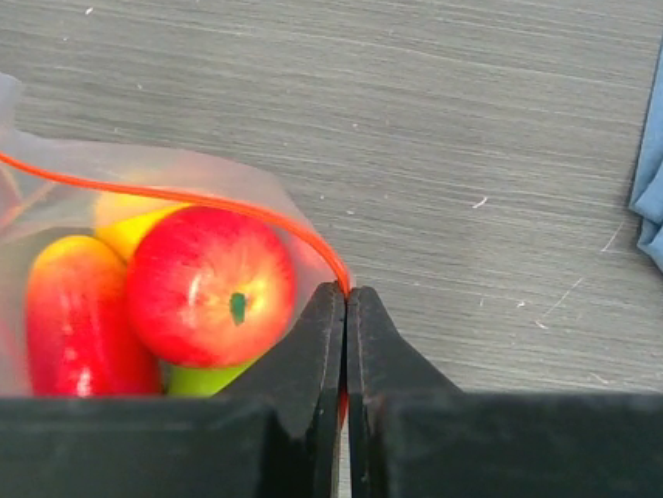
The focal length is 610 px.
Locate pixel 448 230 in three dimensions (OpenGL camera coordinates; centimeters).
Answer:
(7.8, 1.3, -40.3)

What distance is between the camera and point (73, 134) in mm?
420

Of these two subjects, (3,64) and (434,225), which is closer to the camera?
(434,225)

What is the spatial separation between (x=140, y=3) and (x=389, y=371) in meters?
0.43

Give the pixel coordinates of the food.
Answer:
(209, 286)

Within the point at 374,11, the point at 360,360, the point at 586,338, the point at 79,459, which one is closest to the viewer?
the point at 79,459

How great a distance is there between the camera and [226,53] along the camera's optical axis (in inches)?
17.19

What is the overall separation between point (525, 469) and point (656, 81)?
475 millimetres

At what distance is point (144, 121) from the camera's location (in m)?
0.42

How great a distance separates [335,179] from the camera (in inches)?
16.24

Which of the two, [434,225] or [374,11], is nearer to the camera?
[434,225]

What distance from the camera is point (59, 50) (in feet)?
1.44

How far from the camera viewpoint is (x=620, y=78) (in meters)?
0.43

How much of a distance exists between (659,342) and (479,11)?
0.27 m

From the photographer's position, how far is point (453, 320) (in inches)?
15.29

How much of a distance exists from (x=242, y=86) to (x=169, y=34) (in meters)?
0.07

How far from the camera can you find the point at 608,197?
1.342 feet

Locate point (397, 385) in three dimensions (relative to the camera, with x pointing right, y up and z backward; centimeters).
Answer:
(0.9, -1.9, -8.6)
